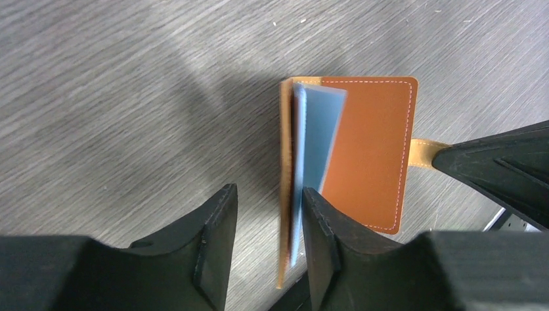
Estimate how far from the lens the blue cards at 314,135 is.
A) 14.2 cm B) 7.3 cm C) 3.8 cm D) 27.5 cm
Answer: A
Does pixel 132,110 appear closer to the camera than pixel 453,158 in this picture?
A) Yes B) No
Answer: A
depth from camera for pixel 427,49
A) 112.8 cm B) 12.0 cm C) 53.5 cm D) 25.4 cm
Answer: D
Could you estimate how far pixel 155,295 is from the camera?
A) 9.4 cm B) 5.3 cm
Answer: B
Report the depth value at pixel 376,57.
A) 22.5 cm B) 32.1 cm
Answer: A
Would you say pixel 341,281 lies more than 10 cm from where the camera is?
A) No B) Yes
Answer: A
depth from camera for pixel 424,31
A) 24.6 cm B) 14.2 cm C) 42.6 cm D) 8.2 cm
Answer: A
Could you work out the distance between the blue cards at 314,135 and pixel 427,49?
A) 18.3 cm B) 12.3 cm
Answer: A
